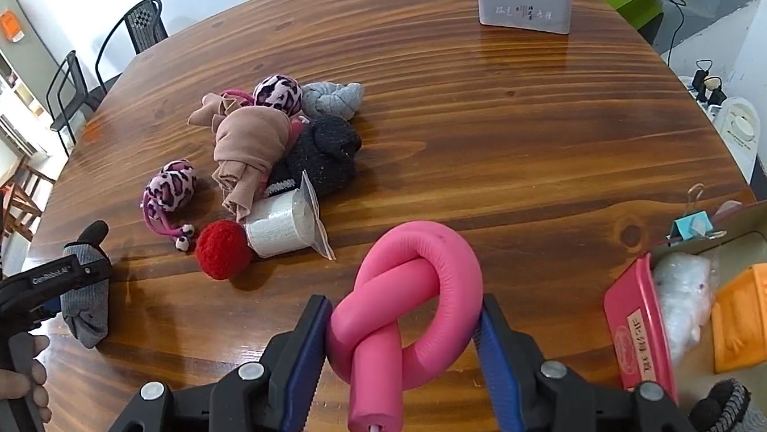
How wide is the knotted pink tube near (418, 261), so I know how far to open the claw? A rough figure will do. 4 centimeters
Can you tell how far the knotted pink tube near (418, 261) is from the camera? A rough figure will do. 12 centimeters
